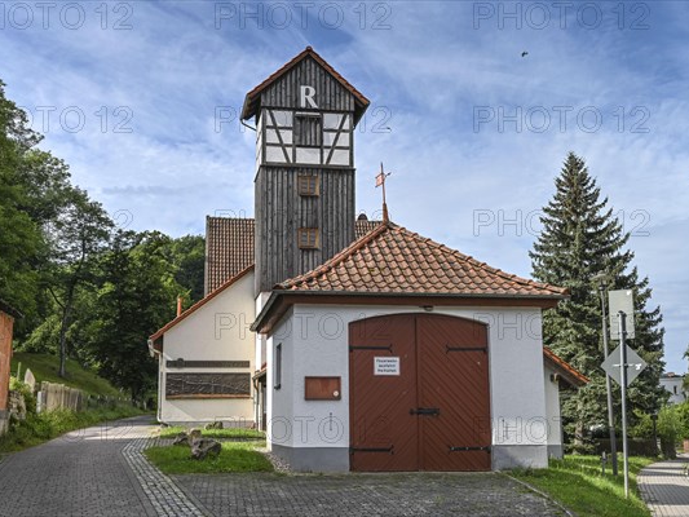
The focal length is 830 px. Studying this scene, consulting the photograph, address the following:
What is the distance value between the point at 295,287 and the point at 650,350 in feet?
94.8

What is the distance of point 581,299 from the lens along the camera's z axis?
123 feet

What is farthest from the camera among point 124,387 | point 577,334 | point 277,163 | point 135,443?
point 124,387

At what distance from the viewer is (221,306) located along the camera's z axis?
3112 cm

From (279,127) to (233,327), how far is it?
781cm

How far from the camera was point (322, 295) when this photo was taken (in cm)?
1419

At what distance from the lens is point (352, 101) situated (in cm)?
2899

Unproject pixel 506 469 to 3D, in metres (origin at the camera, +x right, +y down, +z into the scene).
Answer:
(2.84, 3.71, 14.52)

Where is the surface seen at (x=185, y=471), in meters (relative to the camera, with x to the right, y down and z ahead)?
(-2.66, 3.55, 13.80)

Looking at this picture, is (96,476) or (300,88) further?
(300,88)

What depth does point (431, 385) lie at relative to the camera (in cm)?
1458

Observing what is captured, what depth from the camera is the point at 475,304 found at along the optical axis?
586 inches

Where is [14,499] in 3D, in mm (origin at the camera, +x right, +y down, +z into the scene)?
(-4492, 3285, 11240)

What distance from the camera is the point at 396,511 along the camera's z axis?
10.3m

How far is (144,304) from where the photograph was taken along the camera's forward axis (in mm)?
49297

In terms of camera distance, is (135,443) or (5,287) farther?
(5,287)

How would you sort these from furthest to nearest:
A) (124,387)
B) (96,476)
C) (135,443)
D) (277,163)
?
(124,387) → (277,163) → (135,443) → (96,476)

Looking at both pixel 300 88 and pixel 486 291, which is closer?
pixel 486 291

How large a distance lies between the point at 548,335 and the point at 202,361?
16.5 meters

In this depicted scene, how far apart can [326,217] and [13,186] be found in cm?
1443

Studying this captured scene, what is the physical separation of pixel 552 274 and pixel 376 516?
3001cm

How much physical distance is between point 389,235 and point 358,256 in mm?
1343

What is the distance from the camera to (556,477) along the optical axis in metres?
13.8
